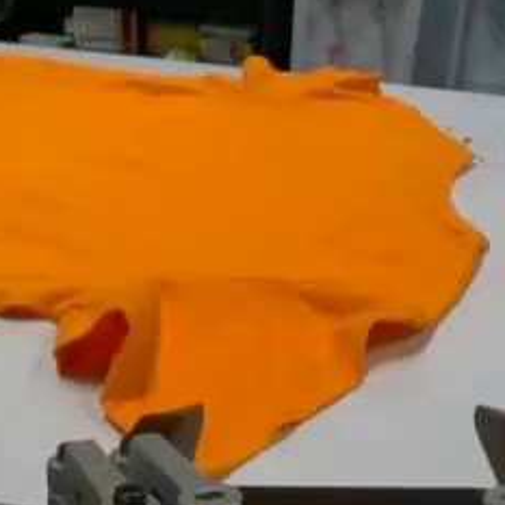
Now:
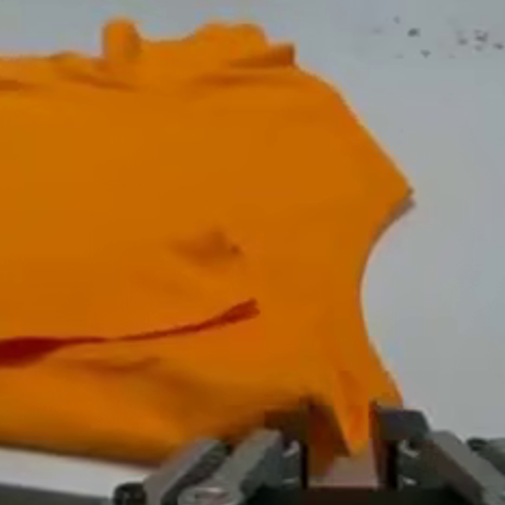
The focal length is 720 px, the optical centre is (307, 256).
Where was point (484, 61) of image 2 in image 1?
out of view
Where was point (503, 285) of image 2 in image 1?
out of view
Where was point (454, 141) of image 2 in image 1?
out of view
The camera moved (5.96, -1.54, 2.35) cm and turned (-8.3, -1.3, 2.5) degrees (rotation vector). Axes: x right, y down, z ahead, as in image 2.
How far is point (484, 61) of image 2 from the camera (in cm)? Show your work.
In image 1: out of view, so can't triangulate
Estimated depth ≈ 53.7 cm
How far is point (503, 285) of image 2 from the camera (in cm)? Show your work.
In image 1: out of view, so can't triangulate
Estimated depth ≈ 33.4 cm
